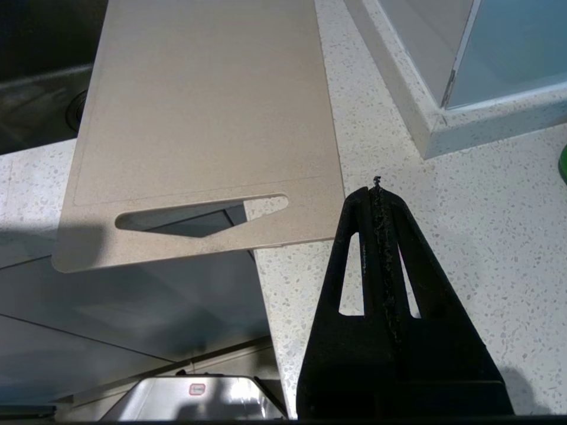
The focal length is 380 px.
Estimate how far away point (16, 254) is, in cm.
34.6
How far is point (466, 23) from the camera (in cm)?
24.6
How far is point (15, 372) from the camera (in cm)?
71.8
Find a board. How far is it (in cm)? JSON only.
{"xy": [207, 118], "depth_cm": 38.4}
